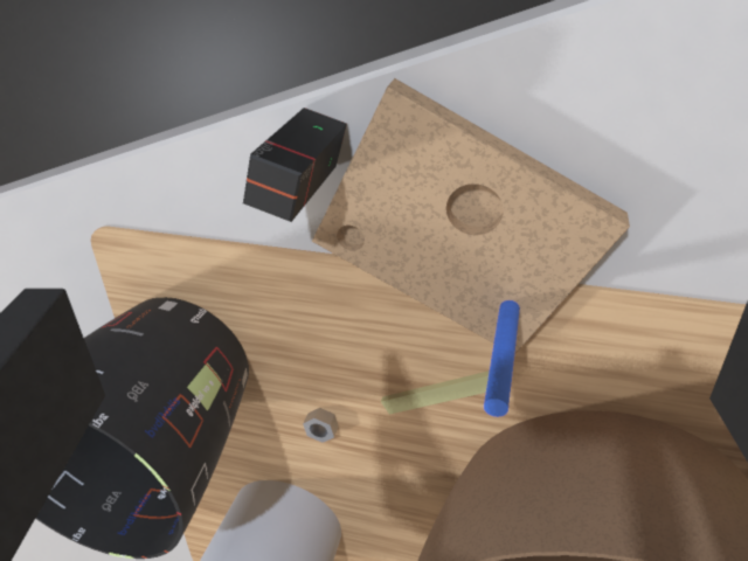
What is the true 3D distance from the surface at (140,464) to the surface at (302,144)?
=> approx. 0.207 metres
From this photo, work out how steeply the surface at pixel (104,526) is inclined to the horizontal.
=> approx. 88°
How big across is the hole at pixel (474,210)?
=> approx. 0.022 metres
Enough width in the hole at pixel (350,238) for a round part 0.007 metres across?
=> yes
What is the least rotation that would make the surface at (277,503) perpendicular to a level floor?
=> approx. 2°
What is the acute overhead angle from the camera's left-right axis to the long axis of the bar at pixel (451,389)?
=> approx. 30°
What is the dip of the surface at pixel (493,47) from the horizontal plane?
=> approx. 0°
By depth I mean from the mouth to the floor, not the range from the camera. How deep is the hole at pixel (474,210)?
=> approx. 0.007 metres
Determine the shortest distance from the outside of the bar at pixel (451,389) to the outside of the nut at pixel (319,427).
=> approx. 0.033 metres
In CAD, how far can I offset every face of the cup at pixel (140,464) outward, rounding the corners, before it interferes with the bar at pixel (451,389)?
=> approx. 0.073 metres
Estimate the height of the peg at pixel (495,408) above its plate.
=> approx. 0.058 metres
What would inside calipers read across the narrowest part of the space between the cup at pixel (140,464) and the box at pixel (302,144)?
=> approx. 0.097 metres
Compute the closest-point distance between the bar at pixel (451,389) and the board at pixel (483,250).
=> approx. 0.023 metres
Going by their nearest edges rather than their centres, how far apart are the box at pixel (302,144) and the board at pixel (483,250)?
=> approx. 0.006 metres
